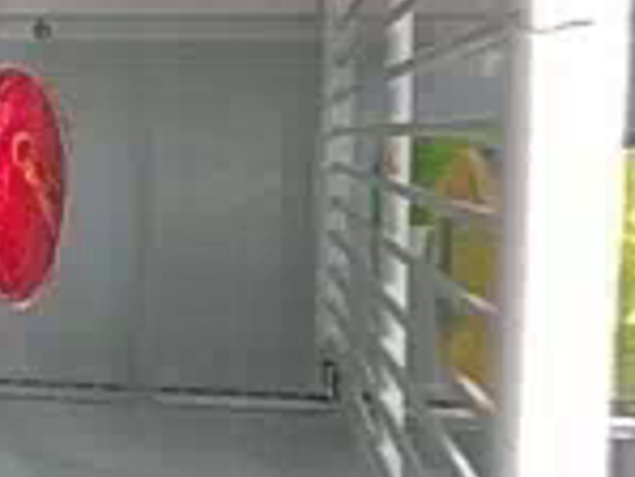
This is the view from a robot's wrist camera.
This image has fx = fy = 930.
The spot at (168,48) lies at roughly 0.468 meters from the camera.
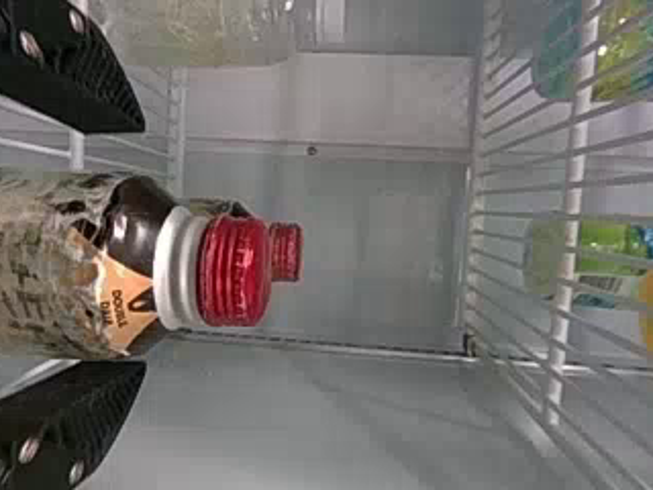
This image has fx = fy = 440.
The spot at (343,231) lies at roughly 0.438 meters from the camera.
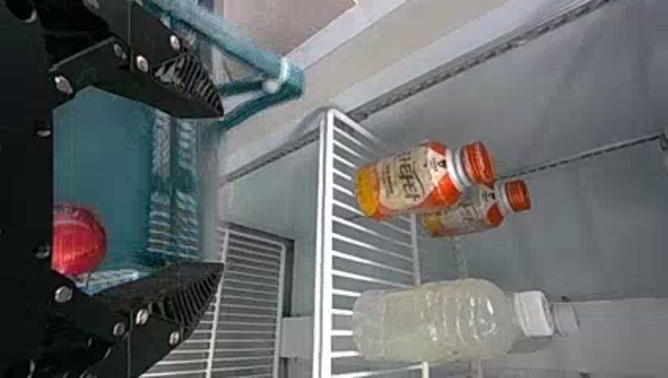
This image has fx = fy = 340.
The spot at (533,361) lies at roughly 0.463 meters from the camera.
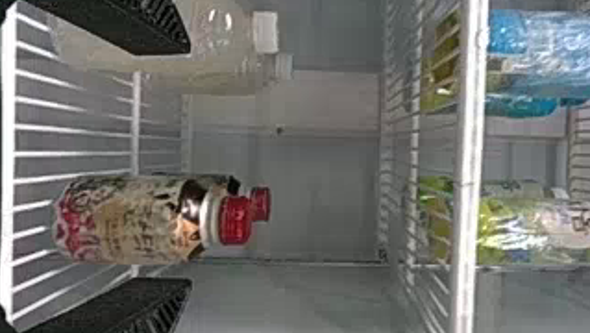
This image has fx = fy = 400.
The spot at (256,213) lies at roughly 0.427 meters from the camera.
